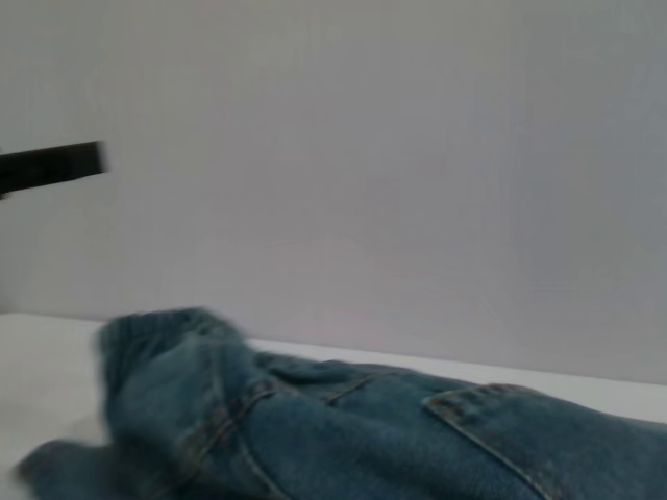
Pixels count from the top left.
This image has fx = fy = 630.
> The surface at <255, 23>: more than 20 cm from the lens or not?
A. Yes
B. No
A. Yes
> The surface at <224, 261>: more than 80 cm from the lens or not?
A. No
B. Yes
A. No
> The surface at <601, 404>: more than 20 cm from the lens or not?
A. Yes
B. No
A. Yes
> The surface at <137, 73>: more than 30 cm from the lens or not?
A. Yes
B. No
A. Yes
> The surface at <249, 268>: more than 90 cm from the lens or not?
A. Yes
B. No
B. No
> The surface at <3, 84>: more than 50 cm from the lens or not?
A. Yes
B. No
A. Yes
